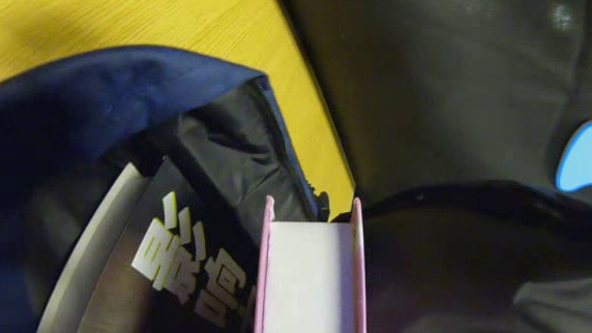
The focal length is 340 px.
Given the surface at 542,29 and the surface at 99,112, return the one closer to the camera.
the surface at 99,112
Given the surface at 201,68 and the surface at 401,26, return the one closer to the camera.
the surface at 201,68
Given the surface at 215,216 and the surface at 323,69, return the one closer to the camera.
the surface at 215,216
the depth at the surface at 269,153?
Roughly 15.3 centimetres.
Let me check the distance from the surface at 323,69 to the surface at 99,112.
It's about 32.9 centimetres.
